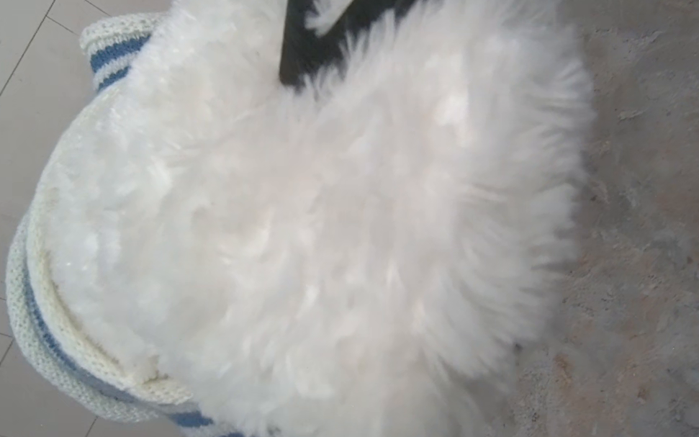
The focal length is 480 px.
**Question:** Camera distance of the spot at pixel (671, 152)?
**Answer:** 380 millimeters

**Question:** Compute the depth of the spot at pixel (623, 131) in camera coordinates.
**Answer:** 422 millimeters

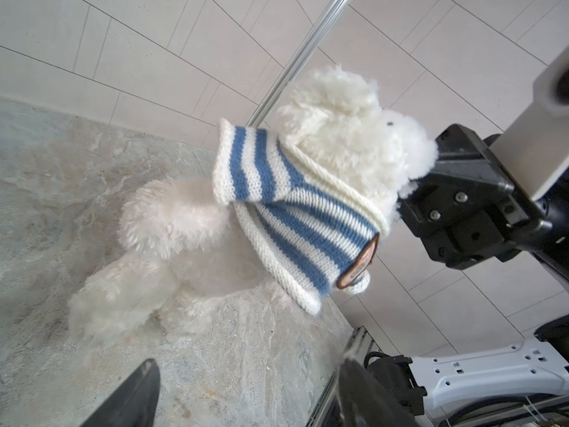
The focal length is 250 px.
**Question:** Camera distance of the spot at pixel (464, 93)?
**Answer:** 694 millimeters

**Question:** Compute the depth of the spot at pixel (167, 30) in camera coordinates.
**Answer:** 530 millimeters

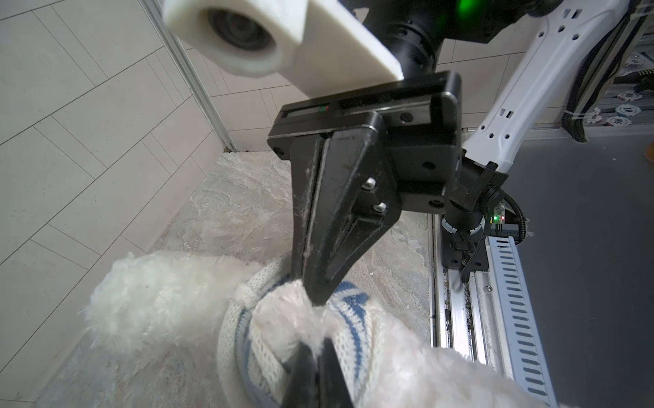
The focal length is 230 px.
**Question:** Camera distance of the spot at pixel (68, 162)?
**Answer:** 498 millimeters

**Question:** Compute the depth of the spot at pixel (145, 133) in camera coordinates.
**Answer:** 640 millimeters

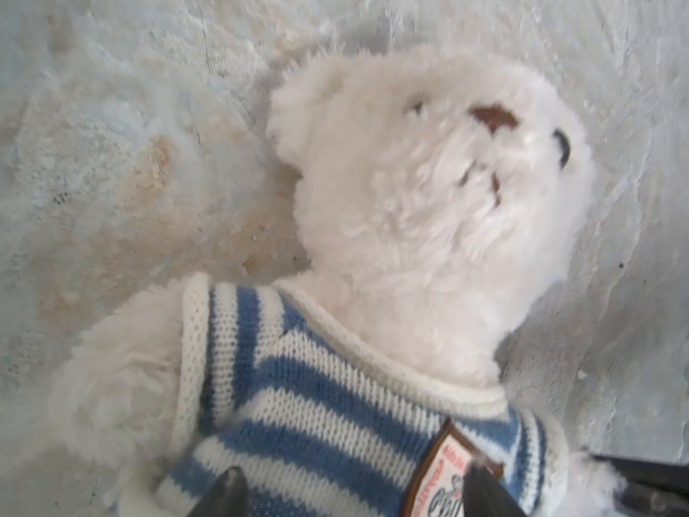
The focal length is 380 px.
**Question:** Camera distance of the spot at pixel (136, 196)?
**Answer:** 176 millimeters

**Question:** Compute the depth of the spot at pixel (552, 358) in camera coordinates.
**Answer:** 232 millimeters

